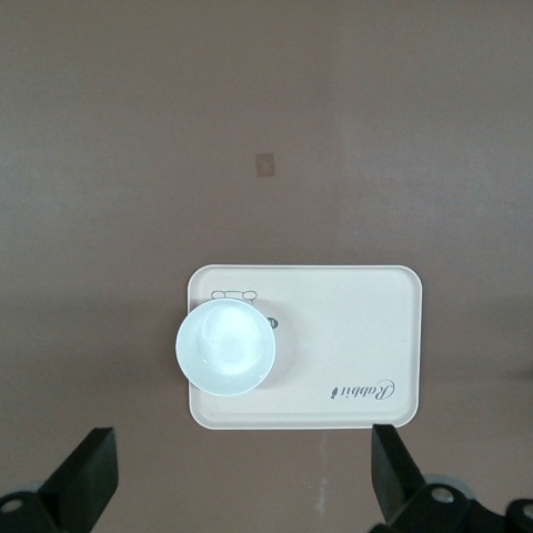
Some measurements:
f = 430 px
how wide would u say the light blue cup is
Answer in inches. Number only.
4.7
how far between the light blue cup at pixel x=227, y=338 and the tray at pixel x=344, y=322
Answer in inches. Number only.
6.2
